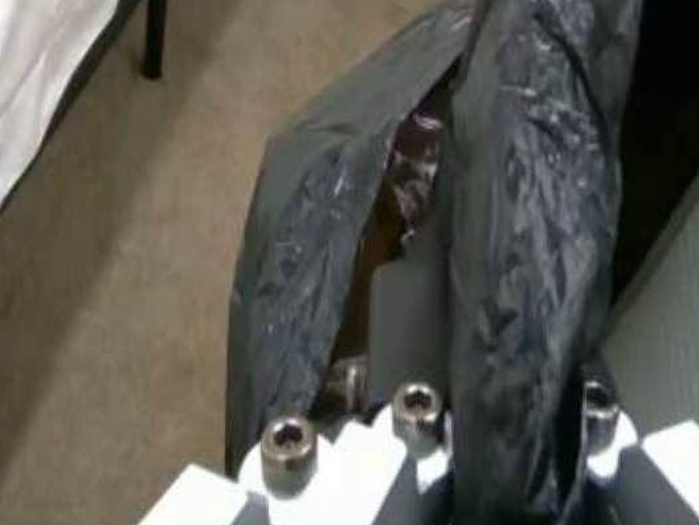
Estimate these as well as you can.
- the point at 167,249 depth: 79 cm
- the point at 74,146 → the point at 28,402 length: 26 cm
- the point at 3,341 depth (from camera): 68 cm
